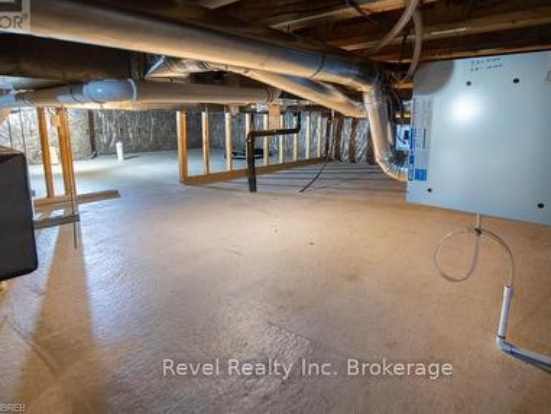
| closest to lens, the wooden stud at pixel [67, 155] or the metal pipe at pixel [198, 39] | metal pipe |
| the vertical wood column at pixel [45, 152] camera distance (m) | 3.89 |
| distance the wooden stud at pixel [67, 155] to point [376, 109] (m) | 3.13 |
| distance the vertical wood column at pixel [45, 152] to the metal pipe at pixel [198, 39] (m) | 3.16 |
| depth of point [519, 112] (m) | 1.85 |
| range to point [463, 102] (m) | 1.96 |
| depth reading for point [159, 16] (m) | 1.53 |
